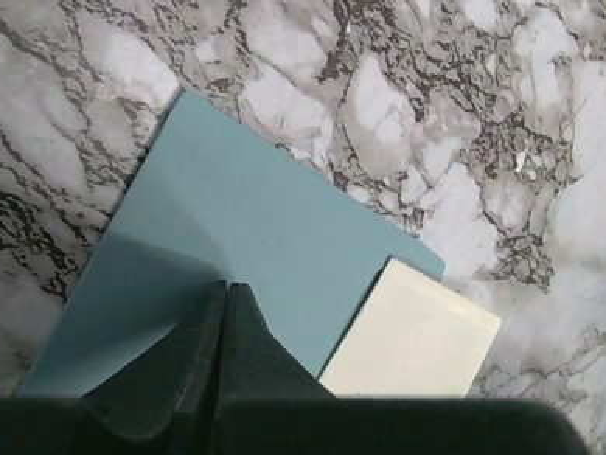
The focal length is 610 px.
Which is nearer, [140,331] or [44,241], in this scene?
[44,241]

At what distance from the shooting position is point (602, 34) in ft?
0.77

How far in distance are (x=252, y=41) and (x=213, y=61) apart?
11 millimetres

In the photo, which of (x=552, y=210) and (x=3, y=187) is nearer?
(x=3, y=187)

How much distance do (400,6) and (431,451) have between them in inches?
5.64

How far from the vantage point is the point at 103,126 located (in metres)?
0.12

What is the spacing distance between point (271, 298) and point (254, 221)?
2.6 centimetres

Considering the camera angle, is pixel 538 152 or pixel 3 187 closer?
pixel 3 187

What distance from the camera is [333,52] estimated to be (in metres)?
0.15

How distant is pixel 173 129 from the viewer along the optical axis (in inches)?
4.97

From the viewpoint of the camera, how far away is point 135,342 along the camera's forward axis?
14.0 centimetres

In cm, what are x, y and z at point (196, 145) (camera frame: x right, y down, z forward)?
(-2.3, -1.8, 13.2)

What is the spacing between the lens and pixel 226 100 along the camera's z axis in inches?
5.21

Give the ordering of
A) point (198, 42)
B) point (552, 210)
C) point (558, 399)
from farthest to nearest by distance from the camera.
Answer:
point (558, 399)
point (552, 210)
point (198, 42)

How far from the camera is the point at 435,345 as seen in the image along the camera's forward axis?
8.86 inches

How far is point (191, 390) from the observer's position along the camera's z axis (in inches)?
3.21

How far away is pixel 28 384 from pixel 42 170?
1.88 inches

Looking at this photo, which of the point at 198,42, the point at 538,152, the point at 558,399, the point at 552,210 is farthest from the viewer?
the point at 558,399

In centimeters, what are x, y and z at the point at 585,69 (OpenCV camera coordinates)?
(10.5, -5.9, 23.5)

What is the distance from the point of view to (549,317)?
0.31m

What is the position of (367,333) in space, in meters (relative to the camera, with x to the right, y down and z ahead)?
(0.020, 0.034, 0.199)

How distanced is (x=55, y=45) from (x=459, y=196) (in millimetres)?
146

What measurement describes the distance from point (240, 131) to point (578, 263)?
0.751 ft
